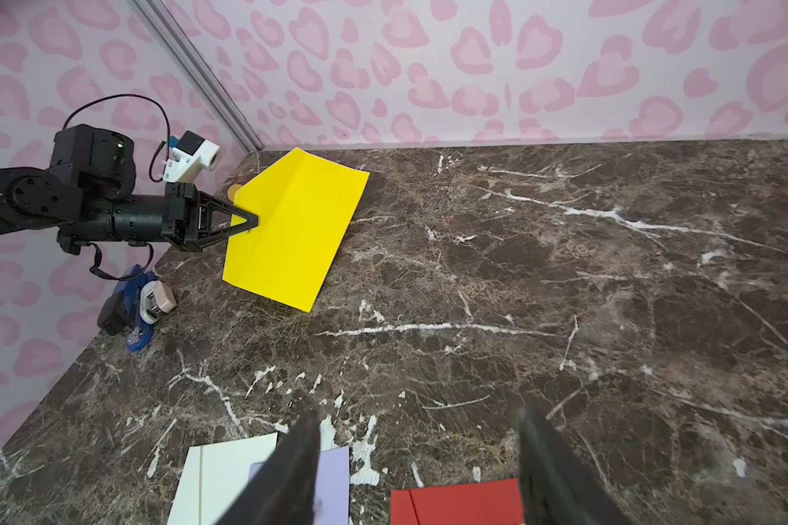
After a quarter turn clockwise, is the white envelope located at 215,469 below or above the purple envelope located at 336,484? above
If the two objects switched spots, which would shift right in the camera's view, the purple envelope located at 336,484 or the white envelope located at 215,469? the white envelope
